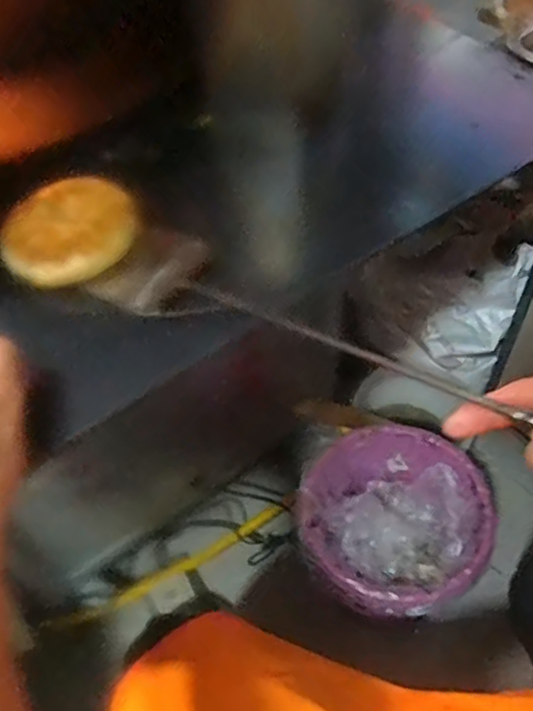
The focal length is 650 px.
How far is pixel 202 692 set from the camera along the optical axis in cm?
48.8

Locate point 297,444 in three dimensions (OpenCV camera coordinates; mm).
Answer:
(58, 169, 1230)

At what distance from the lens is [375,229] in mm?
1070

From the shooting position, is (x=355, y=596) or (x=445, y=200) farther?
(x=445, y=200)

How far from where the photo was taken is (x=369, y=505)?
1.010 meters

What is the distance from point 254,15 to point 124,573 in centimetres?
87.0

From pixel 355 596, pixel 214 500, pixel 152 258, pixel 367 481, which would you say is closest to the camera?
pixel 152 258

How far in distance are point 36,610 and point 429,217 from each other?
0.848m

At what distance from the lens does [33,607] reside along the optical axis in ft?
3.193

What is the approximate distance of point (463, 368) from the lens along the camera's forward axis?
1169 millimetres

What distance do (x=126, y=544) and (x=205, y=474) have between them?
0.184m

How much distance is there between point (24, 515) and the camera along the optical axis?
3.316 feet

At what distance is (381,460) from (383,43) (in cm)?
60.0

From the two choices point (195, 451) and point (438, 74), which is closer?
point (438, 74)

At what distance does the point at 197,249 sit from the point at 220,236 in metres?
0.690

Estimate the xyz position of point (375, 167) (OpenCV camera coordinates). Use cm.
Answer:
(16.7, -28.9, 100.9)

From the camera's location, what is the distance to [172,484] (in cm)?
114.9

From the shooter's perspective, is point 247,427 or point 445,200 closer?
point 445,200

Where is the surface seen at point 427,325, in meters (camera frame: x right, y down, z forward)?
(0.270, -0.051, 1.095)

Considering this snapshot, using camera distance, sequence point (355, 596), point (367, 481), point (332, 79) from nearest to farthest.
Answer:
1. point (355, 596)
2. point (332, 79)
3. point (367, 481)

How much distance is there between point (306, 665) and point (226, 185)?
77.4cm

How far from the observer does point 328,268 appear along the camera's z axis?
1.126m

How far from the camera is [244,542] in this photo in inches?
43.33
